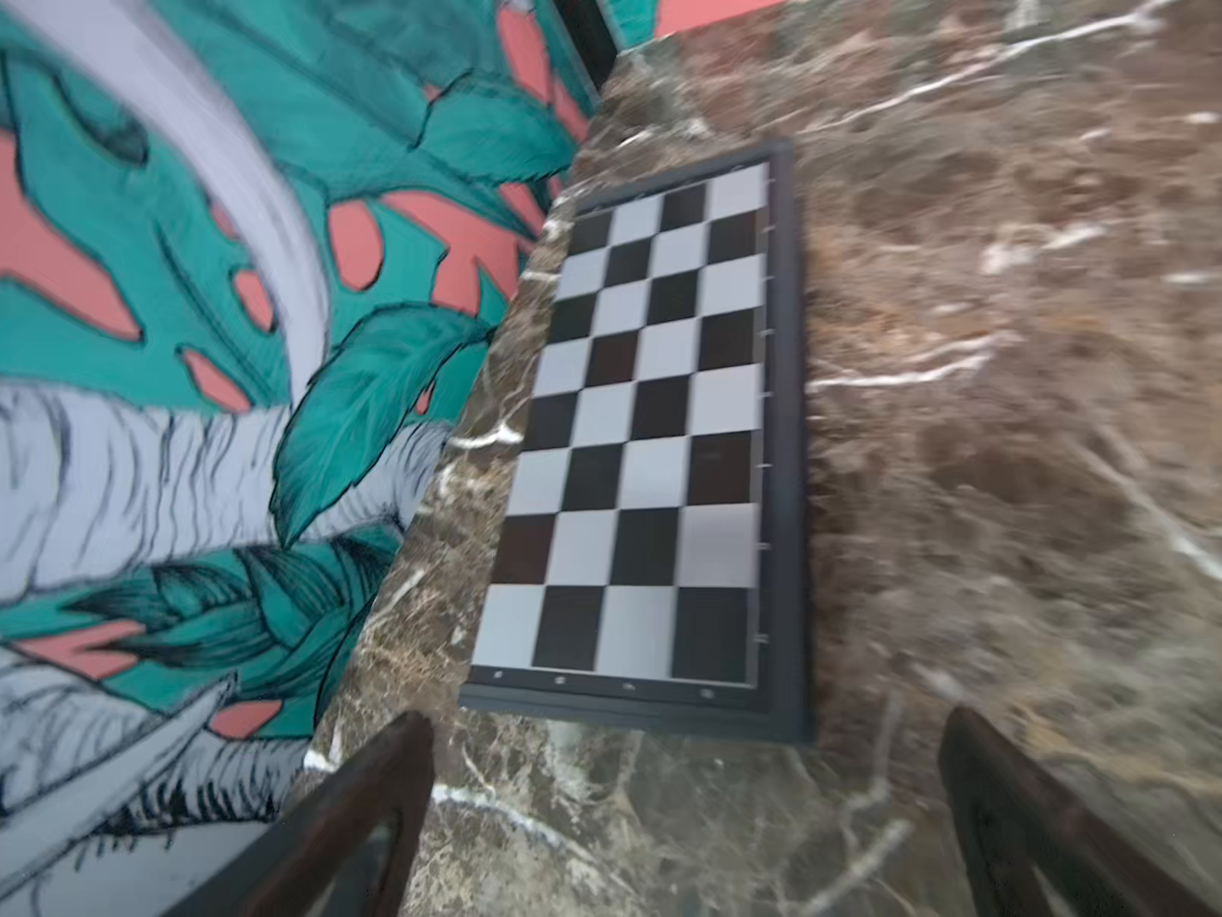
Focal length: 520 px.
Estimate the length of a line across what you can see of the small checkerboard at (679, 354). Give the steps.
Actual span ≈ 23.8 cm
Opposite edges: (617, 697), (714, 164)
Span in the image = √((714 − 617)² + (697 − 164)²) = 542 px
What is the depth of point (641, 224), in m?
0.27
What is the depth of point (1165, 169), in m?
0.22
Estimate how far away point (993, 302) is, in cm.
22.0
